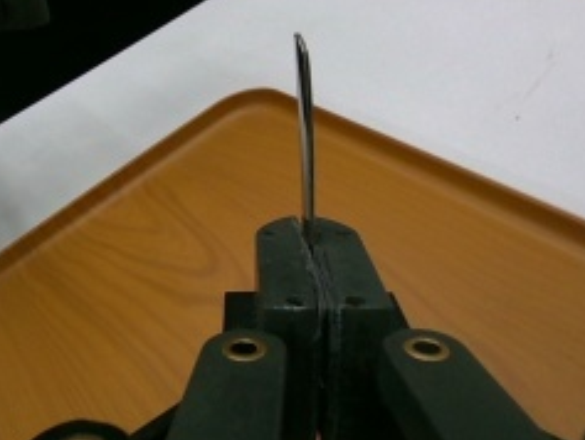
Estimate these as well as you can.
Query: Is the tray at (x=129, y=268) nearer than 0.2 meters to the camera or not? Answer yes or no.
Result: no
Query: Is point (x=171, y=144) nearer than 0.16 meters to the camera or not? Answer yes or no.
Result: no
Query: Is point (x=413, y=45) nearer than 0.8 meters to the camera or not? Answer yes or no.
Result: yes
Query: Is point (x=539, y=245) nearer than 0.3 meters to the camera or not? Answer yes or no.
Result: yes
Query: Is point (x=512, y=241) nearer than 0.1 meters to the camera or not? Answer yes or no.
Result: no
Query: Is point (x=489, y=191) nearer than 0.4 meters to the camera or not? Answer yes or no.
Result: yes
